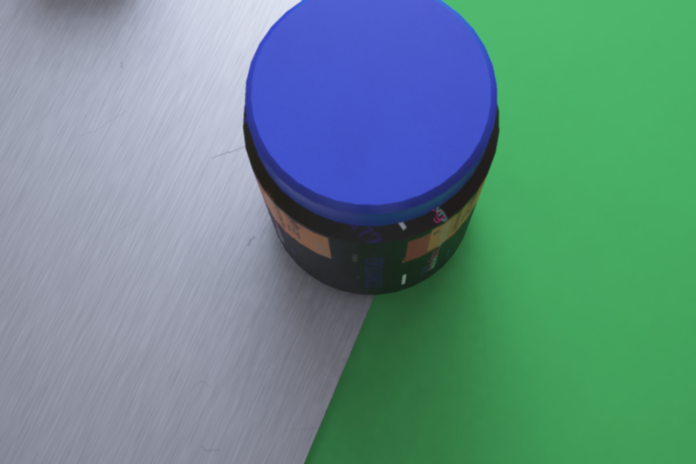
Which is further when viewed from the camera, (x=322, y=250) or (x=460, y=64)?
(x=322, y=250)

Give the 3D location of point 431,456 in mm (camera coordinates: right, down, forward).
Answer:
(29, 78, 314)

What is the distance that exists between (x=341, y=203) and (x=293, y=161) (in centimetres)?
1.7

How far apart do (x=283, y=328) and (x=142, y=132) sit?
0.310 feet

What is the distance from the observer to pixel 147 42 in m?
0.357

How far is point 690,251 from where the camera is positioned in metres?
0.332

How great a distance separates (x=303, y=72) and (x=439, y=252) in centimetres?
8.1

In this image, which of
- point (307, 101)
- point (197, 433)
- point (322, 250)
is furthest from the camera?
point (197, 433)

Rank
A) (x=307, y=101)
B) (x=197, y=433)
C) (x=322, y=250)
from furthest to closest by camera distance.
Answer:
(x=197, y=433) > (x=322, y=250) > (x=307, y=101)

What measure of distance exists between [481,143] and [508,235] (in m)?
0.103

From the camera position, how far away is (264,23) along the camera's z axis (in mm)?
358

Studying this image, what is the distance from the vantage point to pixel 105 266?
0.333 metres

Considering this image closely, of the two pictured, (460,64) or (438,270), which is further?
(438,270)

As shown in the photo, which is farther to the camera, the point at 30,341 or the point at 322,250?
the point at 30,341

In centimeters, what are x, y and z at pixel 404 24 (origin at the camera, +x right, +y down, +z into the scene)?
(1.5, -5.7, 24.7)

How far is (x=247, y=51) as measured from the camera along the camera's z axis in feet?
1.163

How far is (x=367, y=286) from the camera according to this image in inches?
12.09

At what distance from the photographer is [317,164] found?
0.777 feet

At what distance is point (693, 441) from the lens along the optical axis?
314 mm

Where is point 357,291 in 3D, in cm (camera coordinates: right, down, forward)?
(0.3, 2.1, 31.7)

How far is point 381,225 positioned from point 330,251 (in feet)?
0.098

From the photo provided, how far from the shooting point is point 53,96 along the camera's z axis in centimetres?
35.2

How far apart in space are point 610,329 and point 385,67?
0.464 ft
